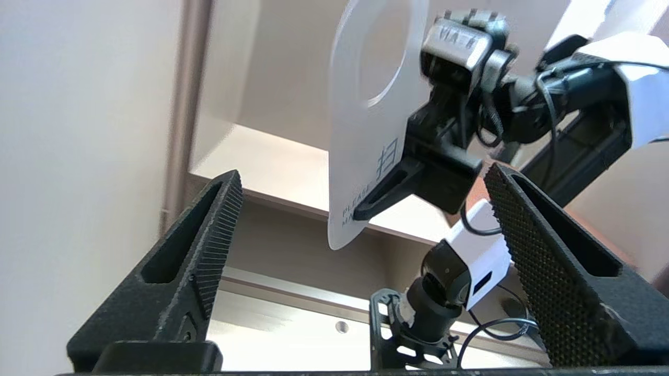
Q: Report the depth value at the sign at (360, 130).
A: 20.8 cm
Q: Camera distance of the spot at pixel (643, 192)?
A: 108.8 cm
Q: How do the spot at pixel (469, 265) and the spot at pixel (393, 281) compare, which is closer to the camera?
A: The spot at pixel (469, 265)
